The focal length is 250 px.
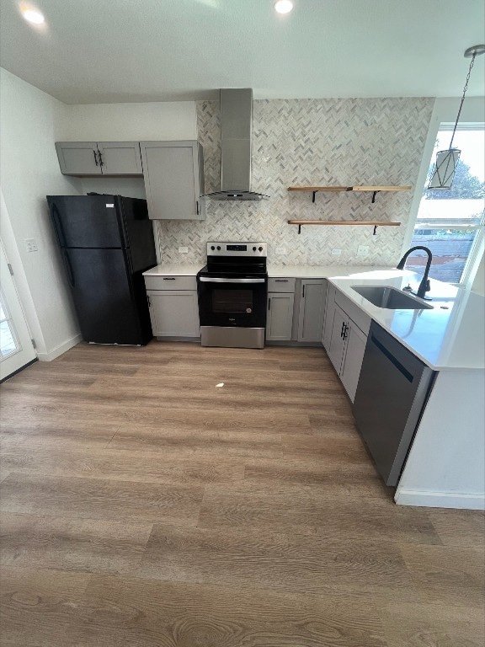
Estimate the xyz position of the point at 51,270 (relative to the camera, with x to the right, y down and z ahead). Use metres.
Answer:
(-2.14, -0.60, 2.85)

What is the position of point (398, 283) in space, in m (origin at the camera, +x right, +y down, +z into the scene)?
(1.45, -0.37, 2.36)

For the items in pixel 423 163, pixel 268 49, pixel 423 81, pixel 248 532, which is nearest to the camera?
pixel 248 532

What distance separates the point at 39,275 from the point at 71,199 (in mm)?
873

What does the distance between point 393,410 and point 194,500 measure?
1.22 meters

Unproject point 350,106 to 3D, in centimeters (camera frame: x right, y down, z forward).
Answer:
(117, -235, 274)

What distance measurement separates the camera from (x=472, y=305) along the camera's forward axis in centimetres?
179

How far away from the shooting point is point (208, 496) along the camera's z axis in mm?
1456

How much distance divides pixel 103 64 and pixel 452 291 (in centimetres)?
351

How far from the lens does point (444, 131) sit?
9.27ft

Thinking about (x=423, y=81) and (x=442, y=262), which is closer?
(x=423, y=81)

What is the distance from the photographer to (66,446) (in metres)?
1.77

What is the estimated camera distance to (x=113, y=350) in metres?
3.07

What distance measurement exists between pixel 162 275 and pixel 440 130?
3.50 meters

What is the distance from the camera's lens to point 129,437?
6.07 ft

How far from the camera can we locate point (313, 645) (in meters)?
0.95

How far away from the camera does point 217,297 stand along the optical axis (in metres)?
2.88

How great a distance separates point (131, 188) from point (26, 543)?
336cm

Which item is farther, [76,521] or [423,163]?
[423,163]

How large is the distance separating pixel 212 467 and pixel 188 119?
3.52 meters

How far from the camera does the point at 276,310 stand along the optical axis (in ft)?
9.66

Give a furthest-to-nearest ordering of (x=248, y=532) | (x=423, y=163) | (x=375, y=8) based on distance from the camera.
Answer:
(x=423, y=163) > (x=375, y=8) > (x=248, y=532)

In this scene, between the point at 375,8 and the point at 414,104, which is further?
the point at 414,104
